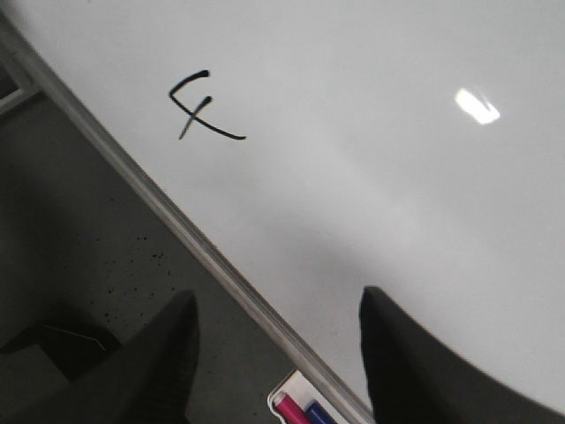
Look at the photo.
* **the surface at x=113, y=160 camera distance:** 34 cm
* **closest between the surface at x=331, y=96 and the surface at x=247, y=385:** the surface at x=331, y=96
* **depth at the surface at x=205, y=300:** 109 cm
